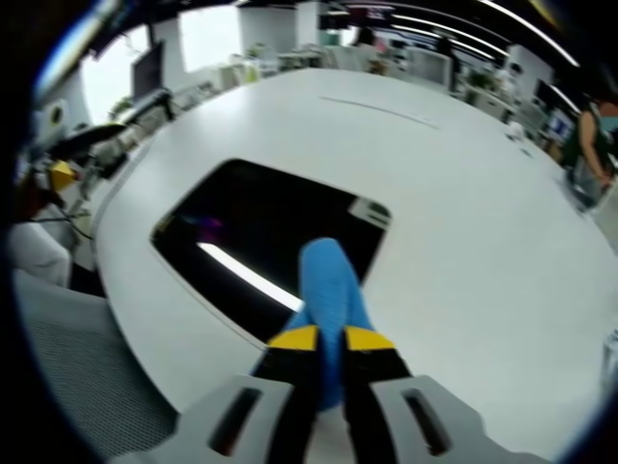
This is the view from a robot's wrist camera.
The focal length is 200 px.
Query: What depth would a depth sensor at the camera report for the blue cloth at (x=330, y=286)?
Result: 12.3 cm
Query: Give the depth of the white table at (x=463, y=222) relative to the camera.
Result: 18.9 cm
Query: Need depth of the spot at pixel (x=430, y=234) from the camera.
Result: 18.0 cm
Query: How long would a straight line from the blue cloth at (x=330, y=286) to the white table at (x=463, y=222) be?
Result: 17.4 cm
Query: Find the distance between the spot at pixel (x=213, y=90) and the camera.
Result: 310.2 cm
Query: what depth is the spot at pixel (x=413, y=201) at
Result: 20.5 cm
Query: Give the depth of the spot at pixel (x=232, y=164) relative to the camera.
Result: 24.4 cm
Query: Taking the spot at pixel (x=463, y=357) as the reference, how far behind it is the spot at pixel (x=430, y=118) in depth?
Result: 27.0 cm
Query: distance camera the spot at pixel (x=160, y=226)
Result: 18.4 cm
